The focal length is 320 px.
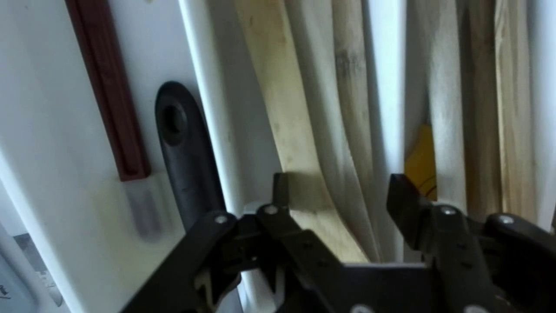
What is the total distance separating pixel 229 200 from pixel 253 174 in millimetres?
23

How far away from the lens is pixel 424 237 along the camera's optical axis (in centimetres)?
13.2

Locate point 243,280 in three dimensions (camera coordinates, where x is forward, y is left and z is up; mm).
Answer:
(188, 21, -72)

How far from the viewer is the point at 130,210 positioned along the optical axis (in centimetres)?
19.4

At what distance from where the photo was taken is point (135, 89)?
174 mm

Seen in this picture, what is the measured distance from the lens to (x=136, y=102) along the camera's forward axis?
176mm

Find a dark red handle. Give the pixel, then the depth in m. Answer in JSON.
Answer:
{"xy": [110, 95], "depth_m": 0.170}

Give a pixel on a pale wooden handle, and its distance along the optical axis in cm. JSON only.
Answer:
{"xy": [282, 100], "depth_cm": 16.1}

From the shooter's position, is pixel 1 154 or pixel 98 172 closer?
pixel 1 154

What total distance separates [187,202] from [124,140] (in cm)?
5.0

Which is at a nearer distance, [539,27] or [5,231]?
[539,27]

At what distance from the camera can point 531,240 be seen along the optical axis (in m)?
0.104

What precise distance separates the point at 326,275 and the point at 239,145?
0.110 meters

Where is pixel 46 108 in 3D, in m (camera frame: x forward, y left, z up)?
(0.165, 0.121, 0.026)

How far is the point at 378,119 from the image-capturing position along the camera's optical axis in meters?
0.170

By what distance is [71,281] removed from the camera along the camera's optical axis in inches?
6.63

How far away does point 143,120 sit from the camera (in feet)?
0.591

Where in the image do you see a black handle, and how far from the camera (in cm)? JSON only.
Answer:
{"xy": [184, 152], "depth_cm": 17.2}

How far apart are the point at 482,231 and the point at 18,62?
21.5 cm

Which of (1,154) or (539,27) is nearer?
(1,154)
